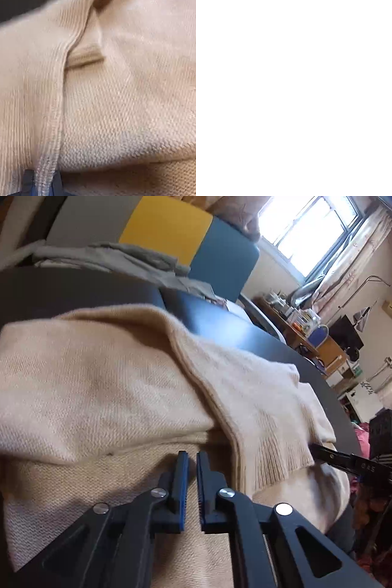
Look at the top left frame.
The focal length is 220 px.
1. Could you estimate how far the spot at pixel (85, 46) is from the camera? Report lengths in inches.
approx. 5.8 inches
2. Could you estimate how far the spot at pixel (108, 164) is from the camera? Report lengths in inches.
approx. 4.1 inches
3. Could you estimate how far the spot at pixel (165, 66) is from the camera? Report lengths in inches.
approx. 5.0 inches
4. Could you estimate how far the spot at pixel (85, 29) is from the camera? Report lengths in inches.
approx. 6.3 inches
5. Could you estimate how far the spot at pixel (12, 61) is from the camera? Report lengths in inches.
approx. 6.2 inches
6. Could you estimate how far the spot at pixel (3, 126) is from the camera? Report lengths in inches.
approx. 5.1 inches
